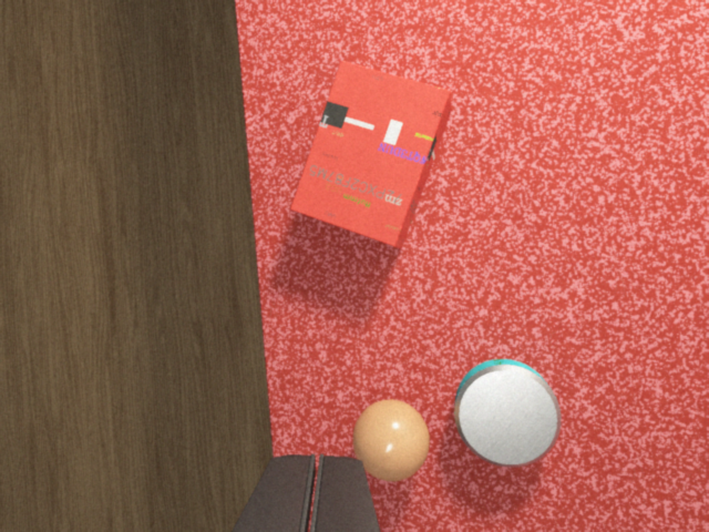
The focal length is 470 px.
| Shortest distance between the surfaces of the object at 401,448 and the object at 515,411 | 2.5 centimetres |
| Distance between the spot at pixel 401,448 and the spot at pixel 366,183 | 21.8 centimetres |
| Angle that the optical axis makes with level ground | 77 deg |
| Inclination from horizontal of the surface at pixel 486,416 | 0 deg |
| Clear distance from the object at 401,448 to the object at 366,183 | 13.4 centimetres |
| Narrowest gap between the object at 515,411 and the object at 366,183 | 12.5 centimetres |
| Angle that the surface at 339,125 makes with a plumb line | 90 deg |
